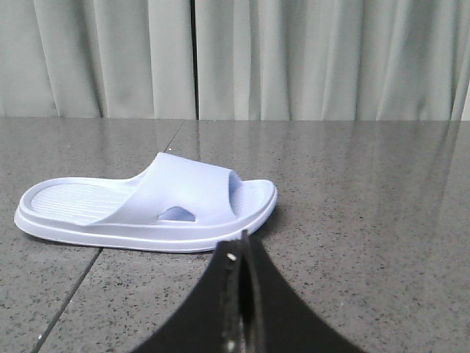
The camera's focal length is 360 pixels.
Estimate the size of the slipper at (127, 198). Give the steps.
Actual size ≈ 22.9 cm
Endpoints: (26, 191), (271, 210)
Apparent size = sqrt((271 - 26)^2 + (210 - 191)^2) = 246 px
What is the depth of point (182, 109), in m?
0.75
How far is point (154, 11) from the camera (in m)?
0.68
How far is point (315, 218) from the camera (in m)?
0.36
